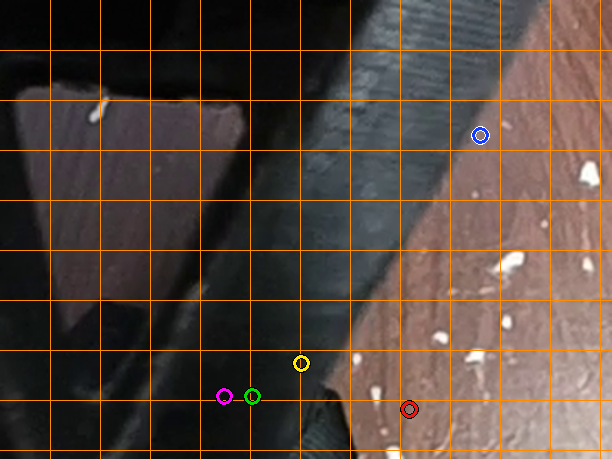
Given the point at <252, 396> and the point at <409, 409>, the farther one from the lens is the point at <409, 409>.
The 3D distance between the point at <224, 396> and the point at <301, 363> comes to 0.2 inches.
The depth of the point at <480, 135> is 6.5 inches.
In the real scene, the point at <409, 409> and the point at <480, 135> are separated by 2.7 inches, point to point.
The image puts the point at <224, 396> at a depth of 1.8 inches.
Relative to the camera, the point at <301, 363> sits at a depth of 1.9 inches.
